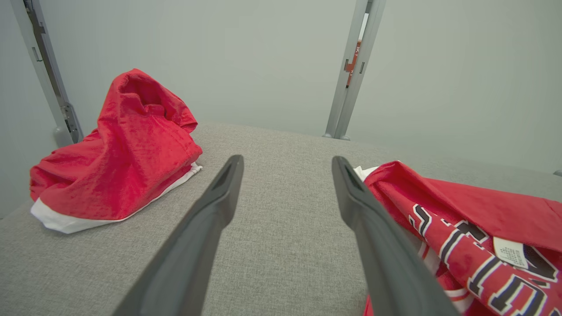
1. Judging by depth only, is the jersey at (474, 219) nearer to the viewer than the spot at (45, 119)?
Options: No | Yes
Yes
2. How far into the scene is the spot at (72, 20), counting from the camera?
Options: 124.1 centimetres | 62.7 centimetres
62.7 centimetres
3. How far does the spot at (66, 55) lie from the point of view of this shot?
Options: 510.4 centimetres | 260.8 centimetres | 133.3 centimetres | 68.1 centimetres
68.1 centimetres
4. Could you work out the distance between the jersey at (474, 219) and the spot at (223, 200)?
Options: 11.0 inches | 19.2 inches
11.0 inches
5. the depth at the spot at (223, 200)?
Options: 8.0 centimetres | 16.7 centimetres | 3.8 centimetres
8.0 centimetres
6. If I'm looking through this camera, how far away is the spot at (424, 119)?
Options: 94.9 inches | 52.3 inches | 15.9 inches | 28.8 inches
28.8 inches
